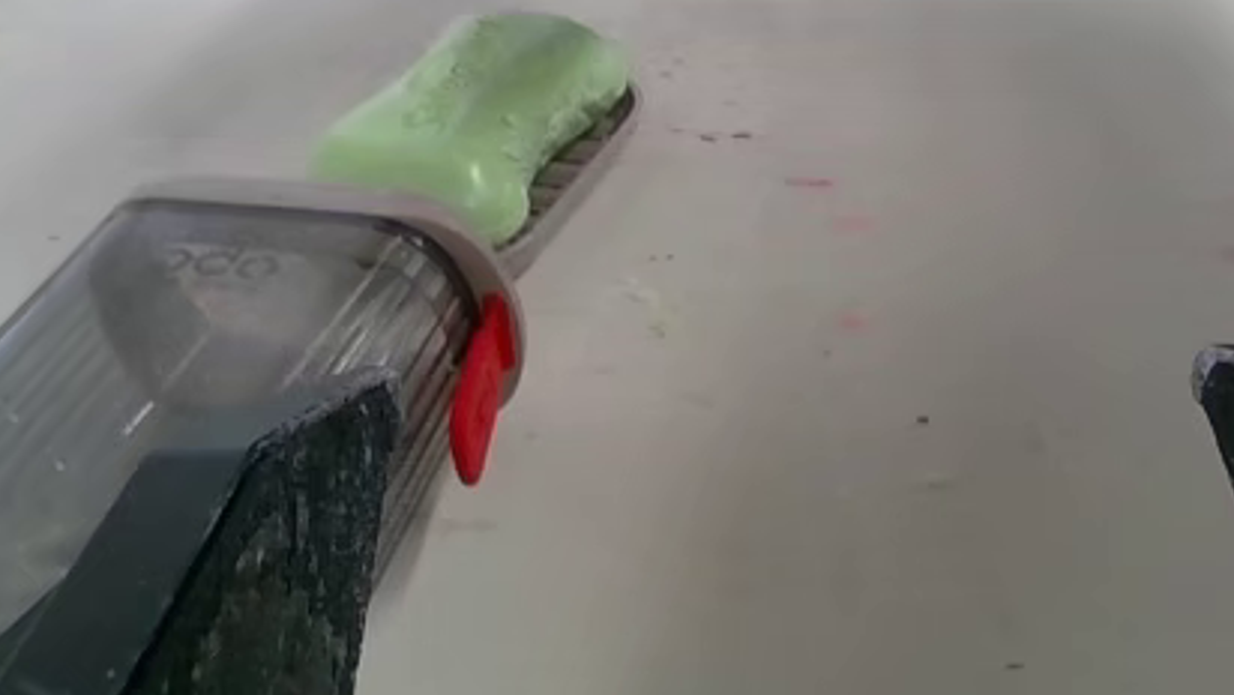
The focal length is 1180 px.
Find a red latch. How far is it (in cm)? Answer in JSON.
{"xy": [483, 390], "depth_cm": 17.7}
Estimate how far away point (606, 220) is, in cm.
25.4
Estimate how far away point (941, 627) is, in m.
0.16
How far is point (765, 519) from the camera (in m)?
0.18
